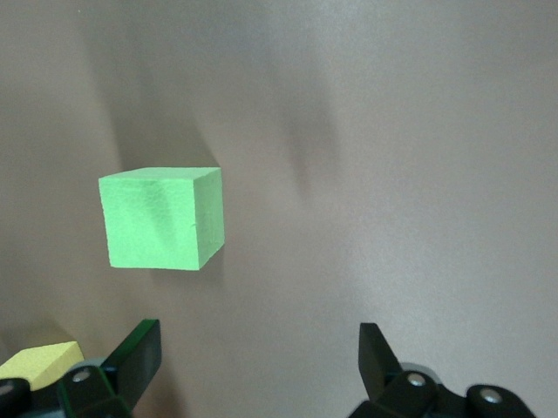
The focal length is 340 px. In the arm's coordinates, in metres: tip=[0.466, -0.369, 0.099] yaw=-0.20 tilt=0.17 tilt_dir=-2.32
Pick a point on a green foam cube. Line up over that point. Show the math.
Green foam cube: at (162, 218)
Going straight down, the gripper lands at: (280, 259)
Gap right in the picture ≈ -0.066 m
Gap up in the picture ≈ 0.049 m
Picture right, in the arm's axes = (cos(yaw), sin(yaw)) = (cos(-0.20), sin(-0.20)) = (0.980, -0.199)
Picture up, in the arm's axes = (-sin(yaw), cos(yaw)) = (0.199, 0.980)
Move = gap right × picture right + gap up × picture up = -0.066 × (0.980, -0.199) + 0.049 × (0.199, 0.980) = (-0.055, 0.061) m
Target = tip + move = (0.466, -0.369) + (-0.055, 0.061) = (0.411, -0.308) m
Distance to move = √((-0.055)² + 0.061²) = 0.082 m
Lined up already (within 0.02 m)? 0.082 ≥ 0.02, so no
